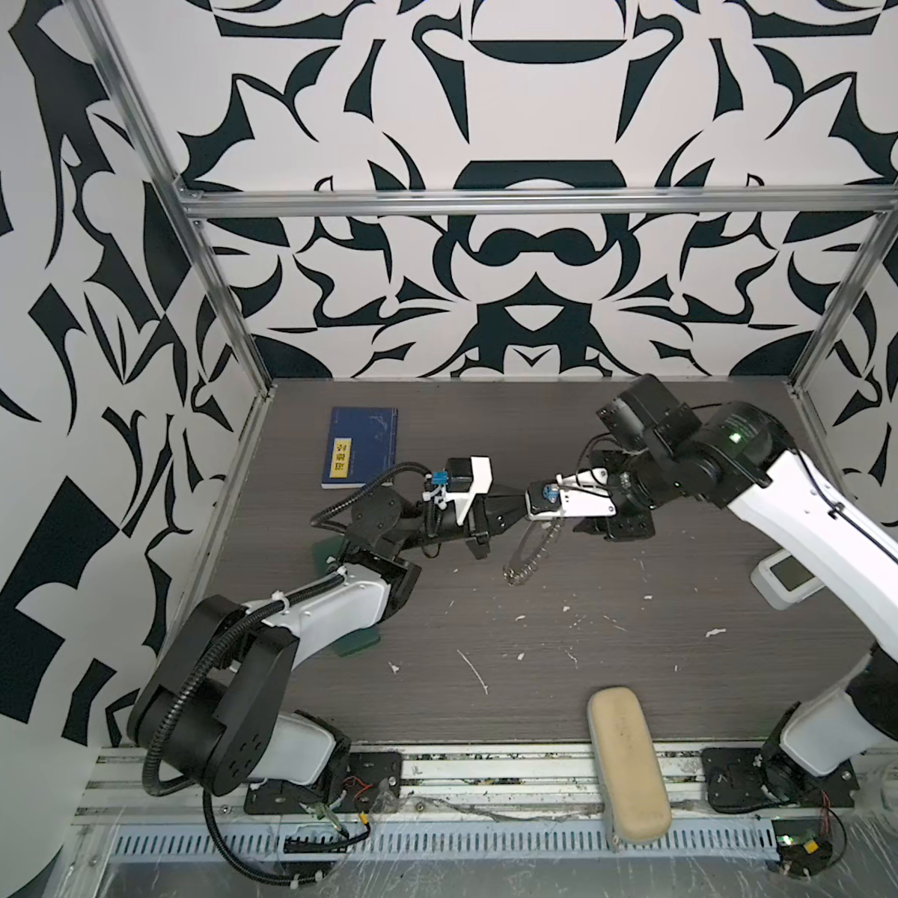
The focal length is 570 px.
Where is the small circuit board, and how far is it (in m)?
(801, 842), 0.723 m
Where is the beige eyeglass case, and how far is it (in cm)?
(634, 802), 71.1 cm
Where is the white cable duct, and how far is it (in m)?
(721, 838), 0.718 m
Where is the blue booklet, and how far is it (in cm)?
(361, 446), 110.3 cm
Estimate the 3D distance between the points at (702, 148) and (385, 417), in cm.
73.9
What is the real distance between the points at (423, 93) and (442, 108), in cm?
3.3
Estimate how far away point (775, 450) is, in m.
0.471
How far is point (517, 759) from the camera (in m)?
0.786
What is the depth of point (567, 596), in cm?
92.2
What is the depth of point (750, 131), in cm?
88.5
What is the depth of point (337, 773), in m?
0.662
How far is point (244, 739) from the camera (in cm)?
44.7
